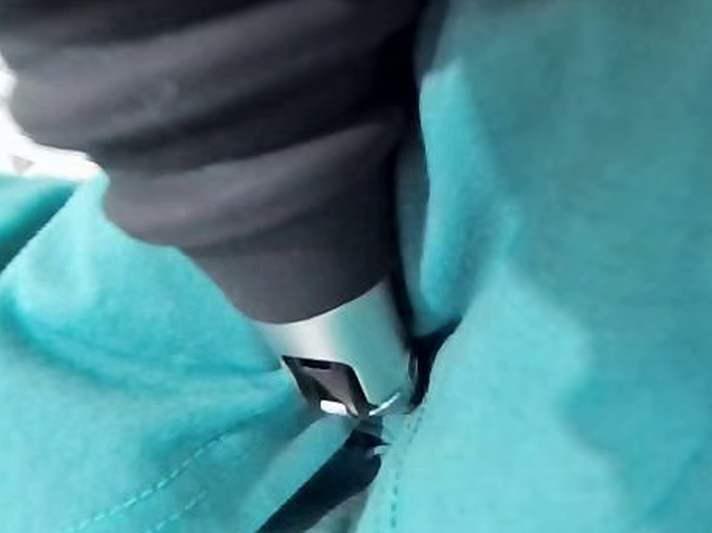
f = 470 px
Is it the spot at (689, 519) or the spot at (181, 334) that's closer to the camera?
spot at (689, 519)
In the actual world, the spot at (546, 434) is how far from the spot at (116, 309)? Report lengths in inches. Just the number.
2.7
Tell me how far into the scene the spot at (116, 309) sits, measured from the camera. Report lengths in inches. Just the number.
3.2
